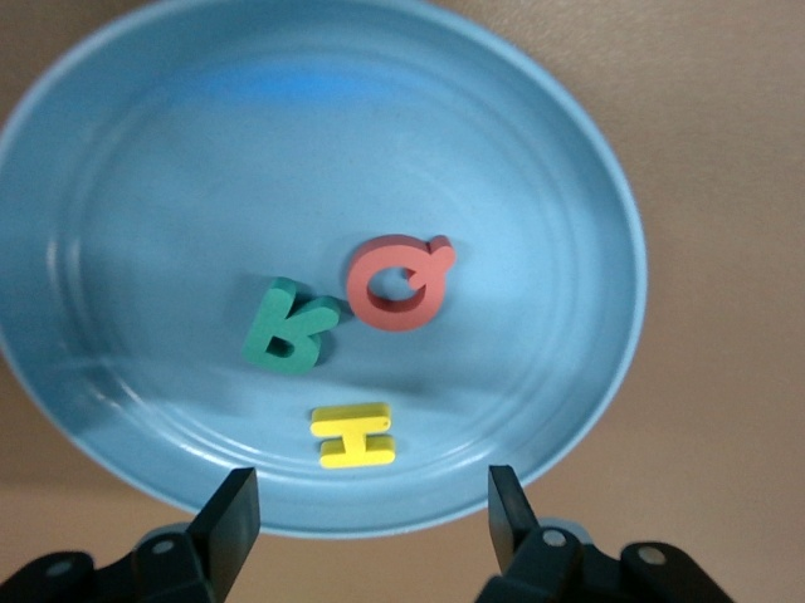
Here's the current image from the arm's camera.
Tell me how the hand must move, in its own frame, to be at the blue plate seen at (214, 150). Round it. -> 4 cm left, then 11 cm up, then 1 cm back.
